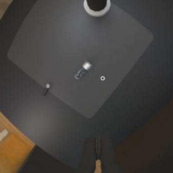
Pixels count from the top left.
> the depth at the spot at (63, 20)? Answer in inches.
14.8 inches
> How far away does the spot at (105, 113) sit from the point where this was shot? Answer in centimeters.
44.4 centimeters
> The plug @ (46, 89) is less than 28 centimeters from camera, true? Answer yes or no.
no
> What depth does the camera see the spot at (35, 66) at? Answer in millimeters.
431 millimeters
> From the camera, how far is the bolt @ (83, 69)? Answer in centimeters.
38.8 centimeters
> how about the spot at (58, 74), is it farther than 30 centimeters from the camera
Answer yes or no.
yes
